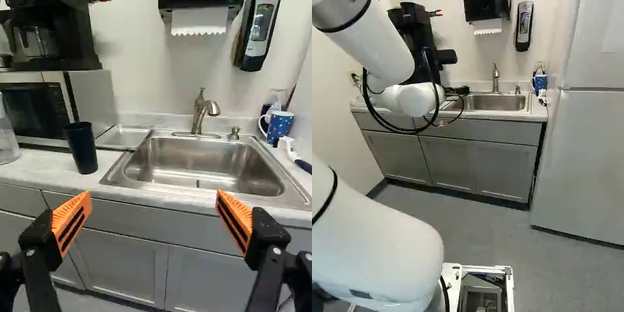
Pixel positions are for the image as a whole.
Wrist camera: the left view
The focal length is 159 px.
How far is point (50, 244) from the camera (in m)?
0.11
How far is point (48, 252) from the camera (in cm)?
11.1
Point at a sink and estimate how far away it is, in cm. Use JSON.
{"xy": [199, 163], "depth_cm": 86.8}
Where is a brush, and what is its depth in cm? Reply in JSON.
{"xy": [311, 168], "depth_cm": 53.0}
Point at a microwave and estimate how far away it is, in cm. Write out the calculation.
Position in the image: (32, 109)
Edges: (39, 71), (41, 144)
Size in pixels = sqrt((41 - 39)^2 + (144 - 71)^2) = 73 px
Actual size: about 30.1 cm
Distance from the camera = focal length * actual size / size in pixels = 159 * 30.1 / 73 = 65.6 cm
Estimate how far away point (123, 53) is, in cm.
84.7
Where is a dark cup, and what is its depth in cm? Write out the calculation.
Position in the image: (80, 147)
Edges: (77, 122), (86, 174)
Size in pixels = sqrt((86 - 77)^2 + (174 - 122)^2) = 53 px
Actual size: about 18.1 cm
Distance from the camera = focal length * actual size / size in pixels = 159 * 18.1 / 53 = 54.3 cm
